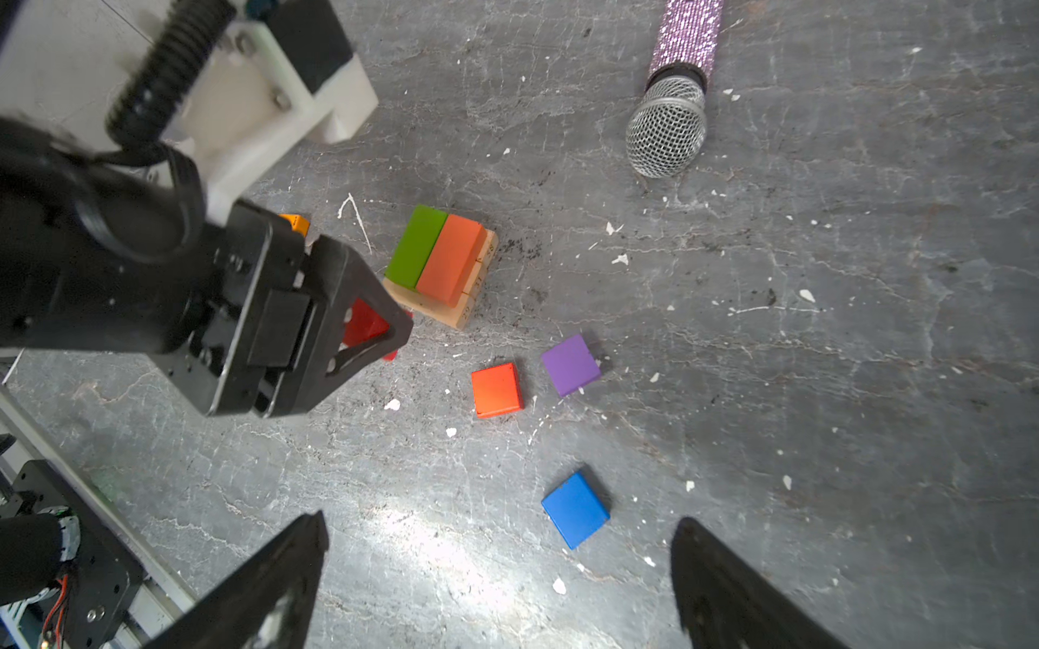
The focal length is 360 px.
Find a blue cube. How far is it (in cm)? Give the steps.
Location: (575, 510)
Edge pixels: (555, 525), (596, 496)
Apparent size = √((596 - 555)² + (525 - 496)²) = 50 px
Real size ≈ 2.9 cm
Depth = focal length × real size / apparent size = 360 × 2.9 / 50 = 20.9 cm
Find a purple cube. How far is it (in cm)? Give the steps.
Location: (568, 361)
Edge pixels: (550, 376), (591, 354)
Apparent size = √((591 - 550)² + (376 - 354)²) = 47 px
Real size ≈ 3.0 cm
Depth = focal length × real size / apparent size = 360 × 3.0 / 47 = 23.0 cm
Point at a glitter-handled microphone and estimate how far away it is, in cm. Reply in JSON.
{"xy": [669, 125], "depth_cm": 22.4}
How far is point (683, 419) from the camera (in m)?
0.225
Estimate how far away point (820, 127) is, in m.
0.245
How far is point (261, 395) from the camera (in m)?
0.138
